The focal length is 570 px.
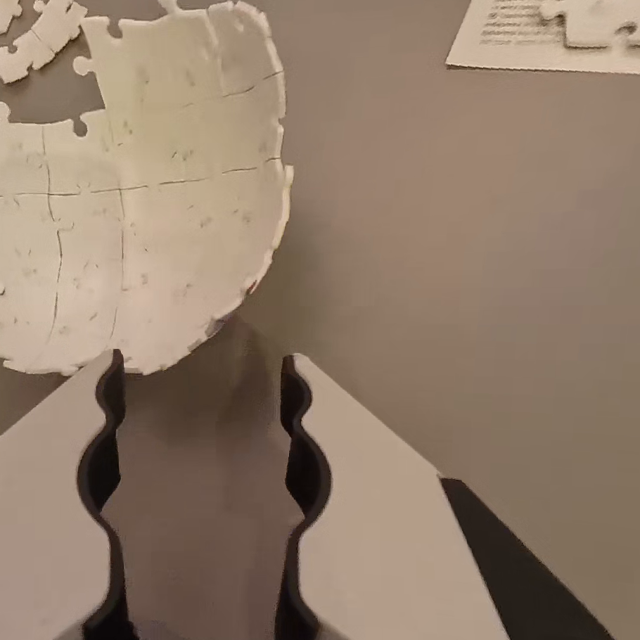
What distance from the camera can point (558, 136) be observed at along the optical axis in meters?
0.201

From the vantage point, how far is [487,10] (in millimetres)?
224

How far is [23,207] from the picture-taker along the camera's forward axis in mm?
186

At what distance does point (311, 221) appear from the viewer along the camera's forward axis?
0.694 feet

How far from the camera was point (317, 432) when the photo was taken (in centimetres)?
10.3

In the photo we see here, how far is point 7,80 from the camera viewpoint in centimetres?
27.5

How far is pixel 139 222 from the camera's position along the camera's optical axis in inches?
7.54

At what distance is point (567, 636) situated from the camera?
2.79 inches

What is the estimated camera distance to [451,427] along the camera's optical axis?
0.175 metres

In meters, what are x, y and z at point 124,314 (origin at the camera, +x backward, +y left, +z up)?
(-0.181, 0.066, 0.001)
